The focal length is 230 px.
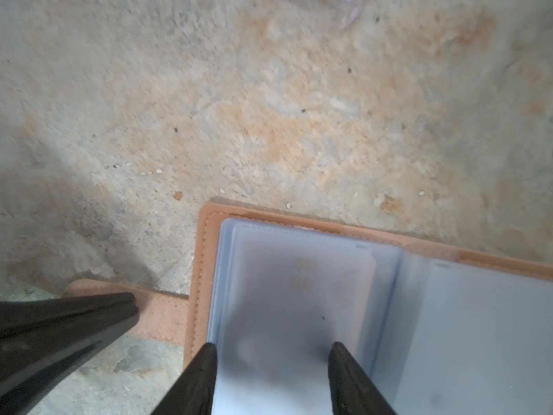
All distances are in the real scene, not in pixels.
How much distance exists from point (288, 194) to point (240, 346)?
0.065 m

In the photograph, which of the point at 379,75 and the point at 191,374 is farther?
the point at 379,75

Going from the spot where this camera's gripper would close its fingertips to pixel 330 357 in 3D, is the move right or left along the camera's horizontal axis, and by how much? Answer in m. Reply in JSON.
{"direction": "right", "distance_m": 0.023}

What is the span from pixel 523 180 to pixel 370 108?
0.066 metres

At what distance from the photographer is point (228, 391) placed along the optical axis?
0.101m

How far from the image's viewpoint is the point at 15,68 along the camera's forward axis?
0.319 feet

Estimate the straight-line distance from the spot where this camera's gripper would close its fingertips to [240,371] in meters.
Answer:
0.021

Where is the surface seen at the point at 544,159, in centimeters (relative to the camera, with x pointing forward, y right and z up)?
(9.4, 10.4, 1.7)

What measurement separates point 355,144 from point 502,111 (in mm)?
56

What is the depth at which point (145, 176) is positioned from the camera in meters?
0.099

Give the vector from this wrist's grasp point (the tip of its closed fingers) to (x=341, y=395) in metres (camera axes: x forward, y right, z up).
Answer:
(-0.016, 0.024, -0.004)

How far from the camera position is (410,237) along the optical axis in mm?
98

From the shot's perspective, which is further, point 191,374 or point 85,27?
point 85,27

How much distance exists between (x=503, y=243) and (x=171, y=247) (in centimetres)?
14.0

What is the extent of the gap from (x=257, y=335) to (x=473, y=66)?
0.131 metres

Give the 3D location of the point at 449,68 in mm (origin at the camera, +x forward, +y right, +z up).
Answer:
(93, 65, 49)

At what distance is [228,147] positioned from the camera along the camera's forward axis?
9.7 centimetres

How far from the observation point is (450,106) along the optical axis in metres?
0.094

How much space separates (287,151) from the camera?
97 mm

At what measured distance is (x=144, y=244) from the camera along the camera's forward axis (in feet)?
0.335

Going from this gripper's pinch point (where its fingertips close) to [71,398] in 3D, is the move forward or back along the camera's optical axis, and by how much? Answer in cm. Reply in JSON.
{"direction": "forward", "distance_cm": 1.8}

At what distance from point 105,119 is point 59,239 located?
5.6 cm

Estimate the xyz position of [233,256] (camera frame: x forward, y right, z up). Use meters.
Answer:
(0.098, -0.019, -0.020)

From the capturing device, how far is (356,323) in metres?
0.097
